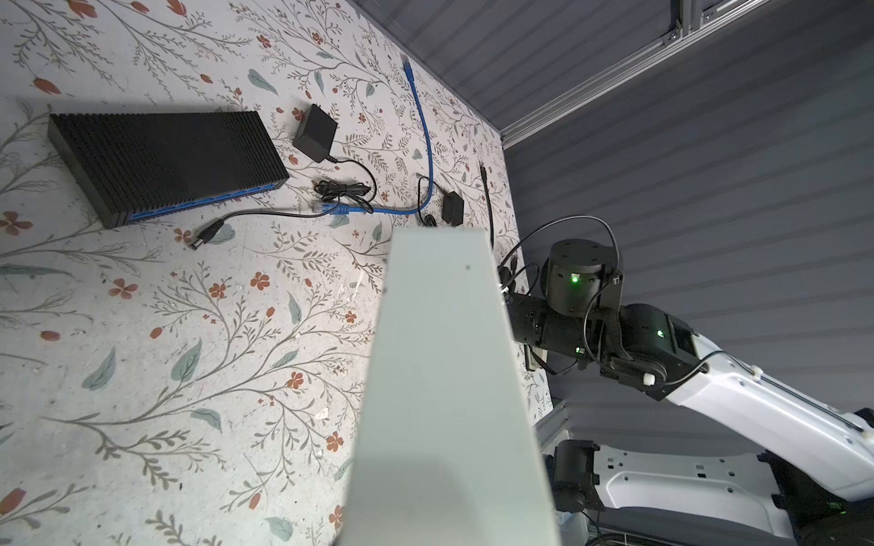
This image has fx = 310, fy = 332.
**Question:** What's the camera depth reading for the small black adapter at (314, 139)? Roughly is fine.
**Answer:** Approximately 35 cm

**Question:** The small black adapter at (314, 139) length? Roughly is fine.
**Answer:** Approximately 6 cm

